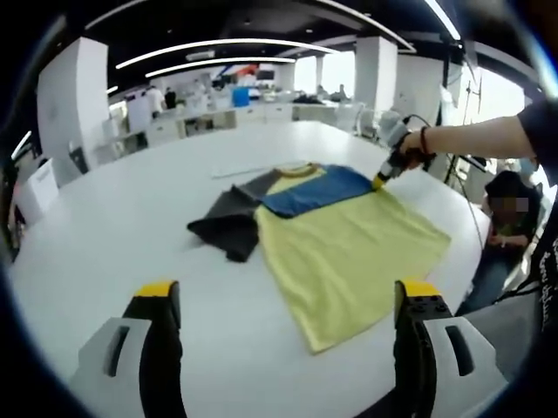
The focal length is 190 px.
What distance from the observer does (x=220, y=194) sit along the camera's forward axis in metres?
0.414

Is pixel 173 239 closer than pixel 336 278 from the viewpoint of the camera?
No

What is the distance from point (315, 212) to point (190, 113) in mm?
2220

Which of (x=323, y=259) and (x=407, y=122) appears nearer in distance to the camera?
(x=323, y=259)

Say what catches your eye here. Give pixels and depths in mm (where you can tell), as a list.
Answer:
- dark grey sleeve (228, 228): 306 mm
- seated person (506, 209)
- T-shirt (349, 252): 279 mm
- blue sleeve (318, 190): 423 mm

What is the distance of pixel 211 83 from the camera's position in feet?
16.998

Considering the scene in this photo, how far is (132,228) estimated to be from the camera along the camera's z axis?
30.1 centimetres

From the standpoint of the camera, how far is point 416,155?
0.329 m

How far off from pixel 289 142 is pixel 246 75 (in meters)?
6.571

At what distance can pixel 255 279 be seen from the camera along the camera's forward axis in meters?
0.239

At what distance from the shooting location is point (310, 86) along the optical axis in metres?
5.482

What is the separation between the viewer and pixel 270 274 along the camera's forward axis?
0.813 ft

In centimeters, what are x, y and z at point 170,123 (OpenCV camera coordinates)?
(-137.0, -96.6, 173.3)

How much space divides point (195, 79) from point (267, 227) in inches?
281.49

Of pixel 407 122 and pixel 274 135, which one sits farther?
pixel 274 135

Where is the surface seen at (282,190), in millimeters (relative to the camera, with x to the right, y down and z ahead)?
(-9, -32, 420)

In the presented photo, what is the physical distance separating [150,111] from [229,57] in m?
5.500

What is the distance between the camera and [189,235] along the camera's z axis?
303 mm
